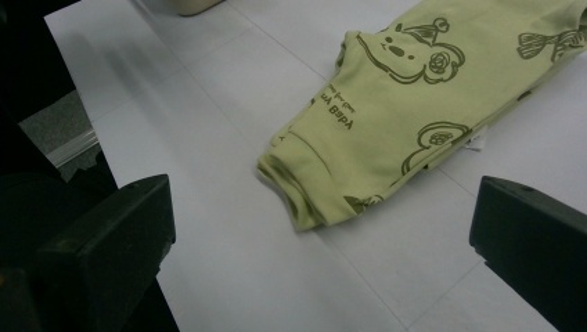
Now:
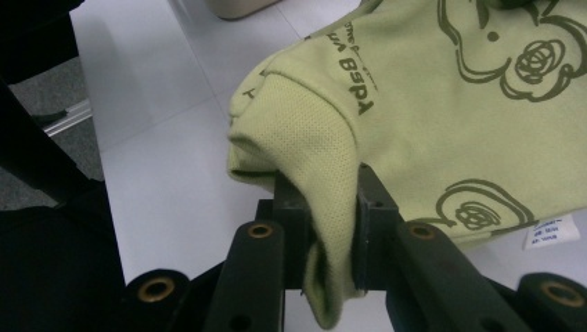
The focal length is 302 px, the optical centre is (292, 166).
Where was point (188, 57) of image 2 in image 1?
[158, 46]
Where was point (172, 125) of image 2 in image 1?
[150, 93]
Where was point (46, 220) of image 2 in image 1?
[48, 180]
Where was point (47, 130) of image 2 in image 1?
hidden
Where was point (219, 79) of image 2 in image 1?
[185, 56]
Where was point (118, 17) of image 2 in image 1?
[93, 29]
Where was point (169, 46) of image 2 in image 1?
[140, 41]
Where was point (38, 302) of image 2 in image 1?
[51, 231]
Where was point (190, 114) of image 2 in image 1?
[164, 83]
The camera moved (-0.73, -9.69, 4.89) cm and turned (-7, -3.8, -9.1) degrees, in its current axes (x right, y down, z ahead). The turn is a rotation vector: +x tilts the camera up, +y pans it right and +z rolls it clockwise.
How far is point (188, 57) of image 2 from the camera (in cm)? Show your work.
Match in image 1: (158, 46)
Lens distortion: small
Without the rotation = (158, 46) rotated by (7, 3.8, 9.1) degrees = (198, -15)
Shift in y = -15 - 57 = -72 px
Pixels from centre = -15 - 166 = -181 px
Depth = (focal length * move down - pixels from centre * move ahead) / shift = (302 * (-9.69) - (-181) * 4.89) / (-72) = (-2926.38 - (-885.09)) / (-72) = -2041.29 / (-72) = 28.4 cm
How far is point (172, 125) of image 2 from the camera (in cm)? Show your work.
Match in image 1: (150, 93)
Lens distortion: small
Without the rotation = (150, 93) rotated by (7, 3.8, 9.1) degrees = (185, 35)
Shift in y = 35 - 125 = -90 px
Pixels from centre = 35 - 166 = -131 px
Depth = (focal length * move down - pixels from centre * move ahead) / shift = (302 * (-9.69) - (-131) * 4.89) / (-90) = (-2926.38 - (-640.59)) / (-90) = -2285.79 / (-90) = 25.4 cm
